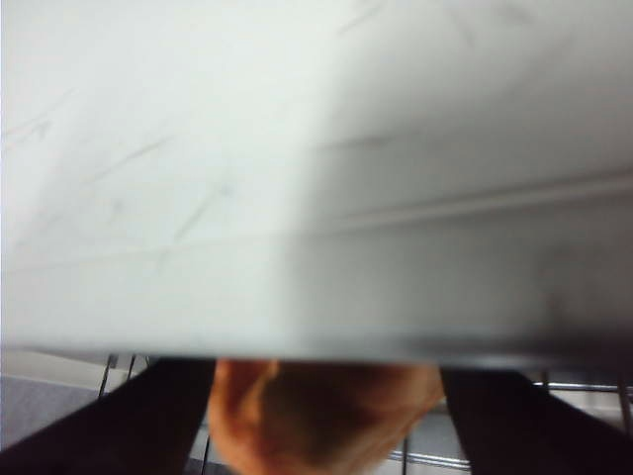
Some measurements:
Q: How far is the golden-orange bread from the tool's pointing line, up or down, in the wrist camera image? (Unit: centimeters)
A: down 2.5 centimetres
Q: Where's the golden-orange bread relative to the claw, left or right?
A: left
